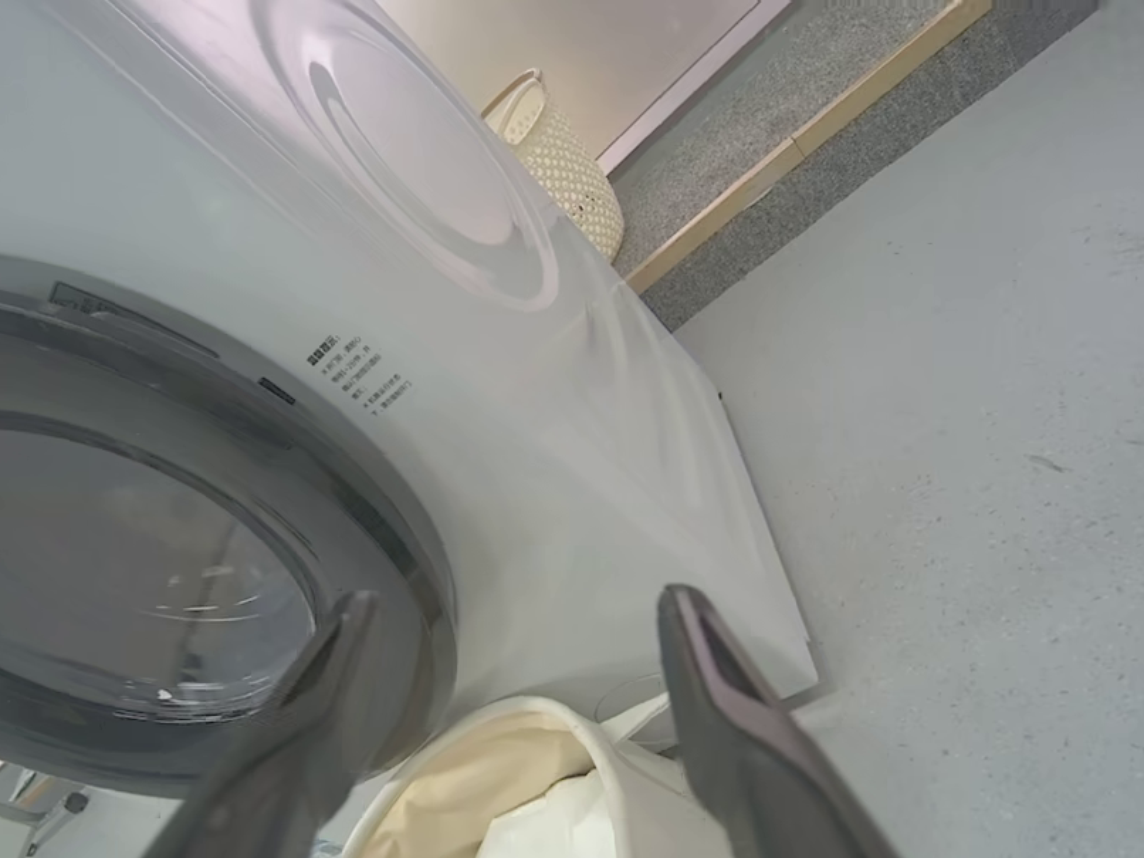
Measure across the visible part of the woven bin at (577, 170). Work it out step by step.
Physical size ~ 25.3 cm
Opposite edges: (506, 88), (625, 225)
Apparent size = sqrt((625 - 506)**2 + (225 - 88)**2) = 181 px
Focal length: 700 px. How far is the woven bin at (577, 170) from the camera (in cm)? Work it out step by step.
Distance = focal length * physical size / apparent size = 700 * 25.3 / 181 = 97.8 cm
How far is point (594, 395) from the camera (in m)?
0.507
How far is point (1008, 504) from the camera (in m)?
0.570
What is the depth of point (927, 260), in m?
0.784
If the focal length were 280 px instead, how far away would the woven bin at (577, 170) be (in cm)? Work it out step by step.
Distance = focal length * physical size / apparent size = 280 * 25.3 / 181 = 39.1 cm
